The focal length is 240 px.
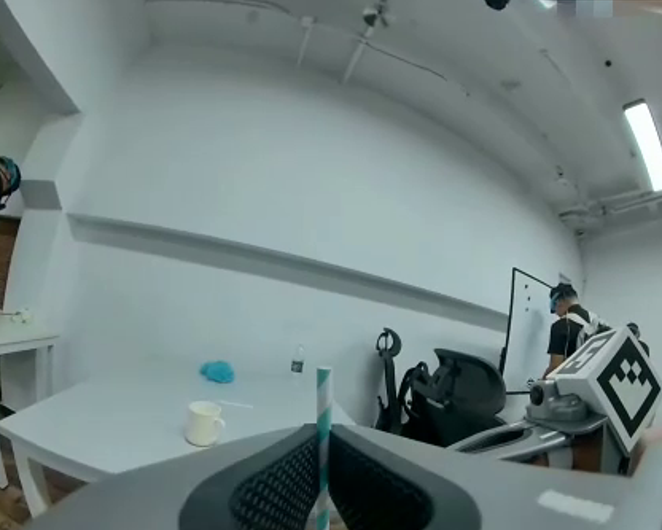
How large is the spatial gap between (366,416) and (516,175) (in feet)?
10.332

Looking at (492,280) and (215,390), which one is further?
(492,280)

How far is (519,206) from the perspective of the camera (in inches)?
95.51

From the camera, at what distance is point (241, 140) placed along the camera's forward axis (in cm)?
150.4

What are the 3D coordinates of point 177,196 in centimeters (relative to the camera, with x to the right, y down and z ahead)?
(-91.1, -44.6, 130.8)

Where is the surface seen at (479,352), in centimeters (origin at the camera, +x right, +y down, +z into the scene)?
(145.9, 79.3, 202.0)

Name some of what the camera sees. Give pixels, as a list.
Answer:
- striped straw [320,498]

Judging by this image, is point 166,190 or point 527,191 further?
point 527,191

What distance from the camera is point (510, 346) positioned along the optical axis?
1410mm

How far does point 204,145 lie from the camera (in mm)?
1423

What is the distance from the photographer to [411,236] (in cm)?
177.5

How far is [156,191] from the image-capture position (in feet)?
4.178

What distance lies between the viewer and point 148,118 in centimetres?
133.9

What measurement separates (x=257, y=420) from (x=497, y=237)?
253.1cm

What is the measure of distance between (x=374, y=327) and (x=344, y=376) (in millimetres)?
424

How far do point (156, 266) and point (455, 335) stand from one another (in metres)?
2.384

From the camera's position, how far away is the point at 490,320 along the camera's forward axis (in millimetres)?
2132

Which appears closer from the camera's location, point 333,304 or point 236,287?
point 236,287
